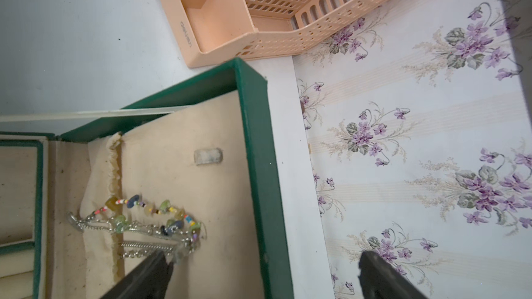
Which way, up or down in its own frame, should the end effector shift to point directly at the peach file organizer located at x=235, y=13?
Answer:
Up
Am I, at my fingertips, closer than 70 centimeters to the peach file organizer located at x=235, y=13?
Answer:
Yep
